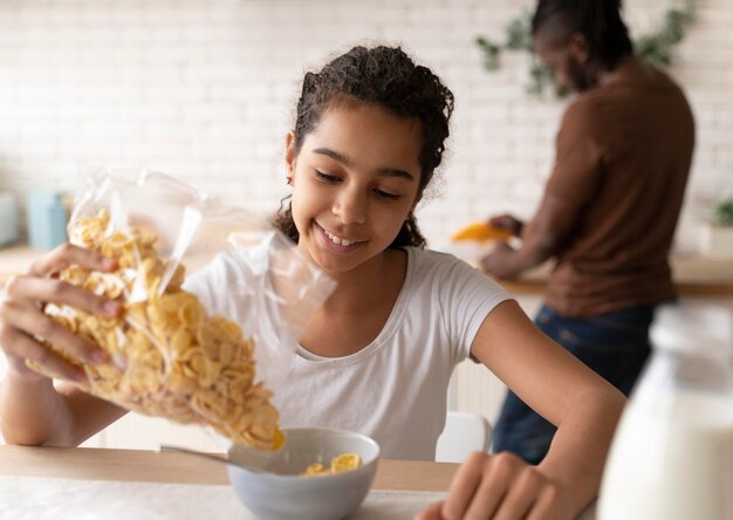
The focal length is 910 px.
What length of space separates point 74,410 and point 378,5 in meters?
2.08

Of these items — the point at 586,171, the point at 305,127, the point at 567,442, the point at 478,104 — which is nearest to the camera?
the point at 567,442

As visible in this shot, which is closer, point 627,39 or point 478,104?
point 627,39

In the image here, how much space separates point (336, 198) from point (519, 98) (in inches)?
76.2

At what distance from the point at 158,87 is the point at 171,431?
1.27 m

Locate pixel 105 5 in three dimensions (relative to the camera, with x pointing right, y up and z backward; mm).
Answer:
(-864, 845, -3021)

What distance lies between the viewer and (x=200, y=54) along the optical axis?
9.96 feet

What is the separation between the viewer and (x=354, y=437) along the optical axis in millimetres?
961

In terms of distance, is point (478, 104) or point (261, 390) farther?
point (478, 104)

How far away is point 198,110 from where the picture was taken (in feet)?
10.1

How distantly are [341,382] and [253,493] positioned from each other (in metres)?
0.44

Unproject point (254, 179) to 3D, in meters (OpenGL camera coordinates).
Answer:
(-0.38, 0.27, -3.10)

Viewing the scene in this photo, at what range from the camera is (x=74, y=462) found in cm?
106

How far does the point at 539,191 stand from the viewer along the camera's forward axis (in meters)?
3.03

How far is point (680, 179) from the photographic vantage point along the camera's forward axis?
2129mm

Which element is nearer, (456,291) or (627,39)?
(456,291)

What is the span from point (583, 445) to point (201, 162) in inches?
90.4

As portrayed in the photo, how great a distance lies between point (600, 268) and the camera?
7.10 ft

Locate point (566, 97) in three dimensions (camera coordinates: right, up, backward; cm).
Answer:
(65, 53, -296)

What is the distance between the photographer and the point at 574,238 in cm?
220

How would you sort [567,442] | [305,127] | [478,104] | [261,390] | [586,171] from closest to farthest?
[261,390] → [567,442] → [305,127] → [586,171] → [478,104]

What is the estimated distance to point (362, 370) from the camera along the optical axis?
4.29ft

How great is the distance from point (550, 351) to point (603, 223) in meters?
1.02
